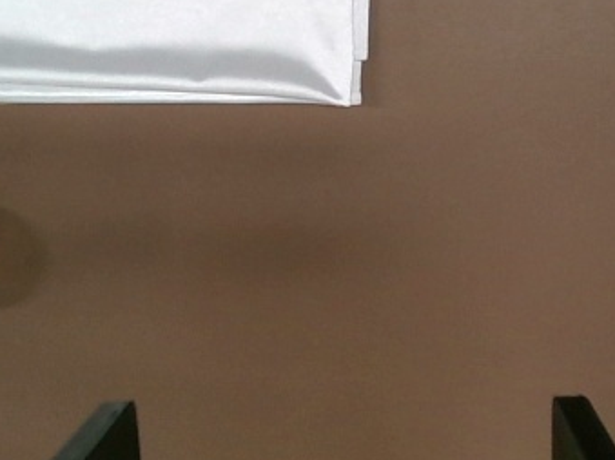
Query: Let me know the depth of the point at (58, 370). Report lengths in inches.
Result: Around 28.1 inches.
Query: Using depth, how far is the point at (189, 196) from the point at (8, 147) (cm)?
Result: Around 17.2 centimeters.
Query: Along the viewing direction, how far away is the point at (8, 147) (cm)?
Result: Around 66.6 centimeters.
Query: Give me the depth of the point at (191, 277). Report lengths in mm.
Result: Around 668 millimeters.
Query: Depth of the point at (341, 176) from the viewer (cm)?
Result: Around 62.1 centimeters.
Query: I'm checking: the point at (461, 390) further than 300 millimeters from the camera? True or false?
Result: True.
